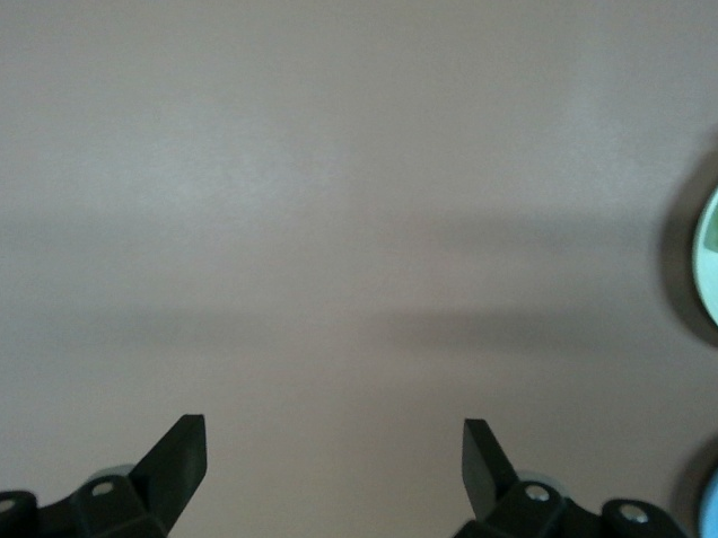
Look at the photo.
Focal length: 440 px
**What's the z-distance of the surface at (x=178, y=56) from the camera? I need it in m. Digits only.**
0.358

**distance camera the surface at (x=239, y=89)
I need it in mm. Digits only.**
362

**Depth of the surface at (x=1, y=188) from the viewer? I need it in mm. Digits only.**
381

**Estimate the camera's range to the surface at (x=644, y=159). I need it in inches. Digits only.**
13.9

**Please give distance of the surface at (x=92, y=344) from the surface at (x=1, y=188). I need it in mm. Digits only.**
155

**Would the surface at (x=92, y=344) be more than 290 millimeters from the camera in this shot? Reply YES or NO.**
YES

